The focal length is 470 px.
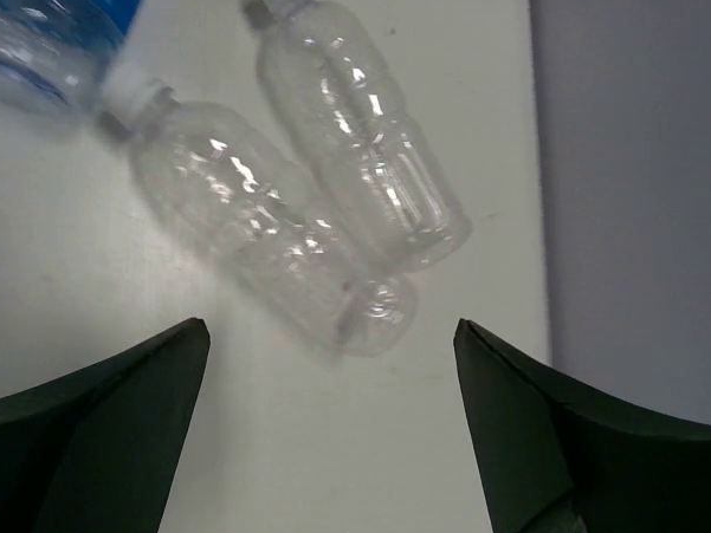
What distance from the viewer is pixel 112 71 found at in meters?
0.233

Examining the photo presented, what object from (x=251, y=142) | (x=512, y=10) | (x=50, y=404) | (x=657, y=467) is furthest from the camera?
(x=512, y=10)

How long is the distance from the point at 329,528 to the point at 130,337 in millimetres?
183

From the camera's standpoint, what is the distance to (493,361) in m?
0.112

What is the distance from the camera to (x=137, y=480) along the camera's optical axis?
100 mm

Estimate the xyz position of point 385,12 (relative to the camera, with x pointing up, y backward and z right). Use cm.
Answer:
(20.0, -36.9, 2.3)

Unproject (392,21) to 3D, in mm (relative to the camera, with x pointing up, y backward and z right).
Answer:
(194, -371, 29)

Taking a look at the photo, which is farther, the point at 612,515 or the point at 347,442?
the point at 347,442

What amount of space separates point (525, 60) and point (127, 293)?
41.1 cm

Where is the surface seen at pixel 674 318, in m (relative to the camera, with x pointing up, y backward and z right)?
(-0.040, -0.350, 0.243)

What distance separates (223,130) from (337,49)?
0.290 ft

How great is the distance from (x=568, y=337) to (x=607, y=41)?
259mm

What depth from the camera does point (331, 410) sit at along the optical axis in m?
0.316

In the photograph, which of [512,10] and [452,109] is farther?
[512,10]

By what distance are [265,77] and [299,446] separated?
247 millimetres

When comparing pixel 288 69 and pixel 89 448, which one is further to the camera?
pixel 288 69

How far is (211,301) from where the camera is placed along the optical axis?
0.280m

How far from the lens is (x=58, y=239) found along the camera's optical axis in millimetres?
243

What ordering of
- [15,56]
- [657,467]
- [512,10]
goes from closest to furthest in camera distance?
[657,467], [15,56], [512,10]

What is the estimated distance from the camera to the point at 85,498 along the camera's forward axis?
81mm

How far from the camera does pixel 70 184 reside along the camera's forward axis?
248 millimetres

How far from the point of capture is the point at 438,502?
1.165ft

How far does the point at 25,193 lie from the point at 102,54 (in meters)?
0.082
